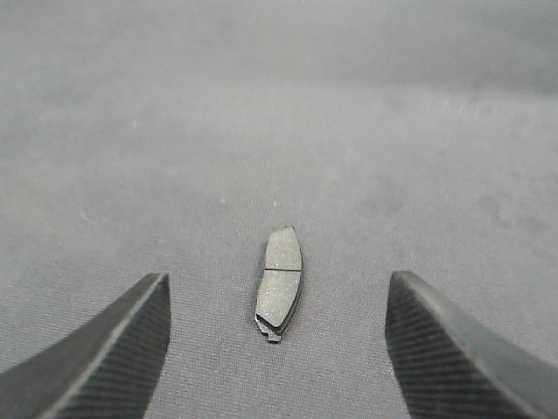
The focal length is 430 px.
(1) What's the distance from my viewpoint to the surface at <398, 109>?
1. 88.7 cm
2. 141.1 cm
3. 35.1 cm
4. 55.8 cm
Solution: 4. 55.8 cm
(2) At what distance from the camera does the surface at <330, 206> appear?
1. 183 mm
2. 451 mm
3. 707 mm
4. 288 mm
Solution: 2. 451 mm
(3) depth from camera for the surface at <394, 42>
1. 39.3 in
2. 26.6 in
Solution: 2. 26.6 in
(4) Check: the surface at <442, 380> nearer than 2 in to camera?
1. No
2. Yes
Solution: 1. No
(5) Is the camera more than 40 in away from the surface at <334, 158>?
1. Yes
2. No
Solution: 2. No
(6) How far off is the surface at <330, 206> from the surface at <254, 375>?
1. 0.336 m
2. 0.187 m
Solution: 2. 0.187 m
